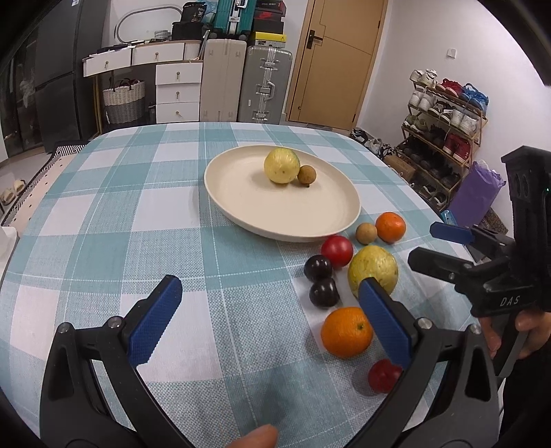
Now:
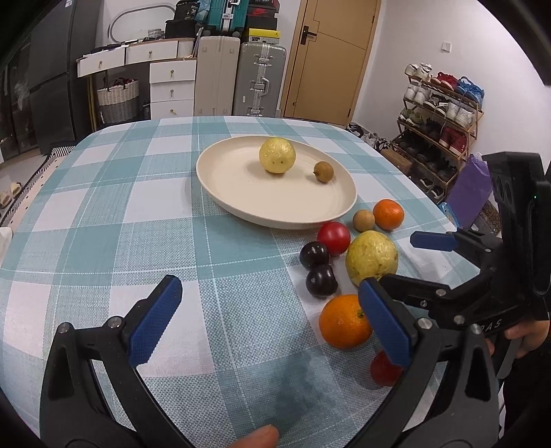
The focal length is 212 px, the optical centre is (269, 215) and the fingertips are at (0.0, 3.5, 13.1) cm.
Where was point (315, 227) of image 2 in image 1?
[319, 241]
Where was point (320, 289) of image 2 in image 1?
[323, 301]
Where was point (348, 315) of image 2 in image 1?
[349, 327]
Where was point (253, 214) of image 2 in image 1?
[259, 227]
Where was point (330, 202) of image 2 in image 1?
[334, 215]
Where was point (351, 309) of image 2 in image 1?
[352, 321]
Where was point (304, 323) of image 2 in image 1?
[307, 333]
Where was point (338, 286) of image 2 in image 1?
[339, 298]
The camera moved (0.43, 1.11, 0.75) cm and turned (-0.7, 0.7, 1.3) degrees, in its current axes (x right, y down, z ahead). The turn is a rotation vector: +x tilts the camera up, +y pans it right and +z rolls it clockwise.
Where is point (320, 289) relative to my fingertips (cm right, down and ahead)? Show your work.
In image 1: (323, 301)
Lens distortion: small
Corrected for the turn = (323, 301) rotated by (0.7, -0.7, -1.3) degrees = (322, 297)
Shift in y = 297 - 289 = 8 px, too small to triangulate
Depth ≈ 17.5 cm
Right of the camera ≈ 4.5 cm
Down from the camera ≈ 6.5 cm
Offset = (right, down, depth) - fingertips = (4.5, 6.5, 17.5) - (0.0, 3.5, 13.1) = (4.5, 3.0, 4.4) cm
Between the fingers? no
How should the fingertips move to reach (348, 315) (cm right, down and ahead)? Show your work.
In image 1: (349, 327)
Lens distortion: too large to triangulate
Depth ≈ 13.7 cm
Right of the camera ≈ 5.9 cm
Down from the camera ≈ 7.4 cm
Offset = (right, down, depth) - fingertips = (5.9, 7.4, 13.7) - (0.0, 3.5, 13.1) = (5.9, 3.9, 0.6) cm
Between the fingers? no
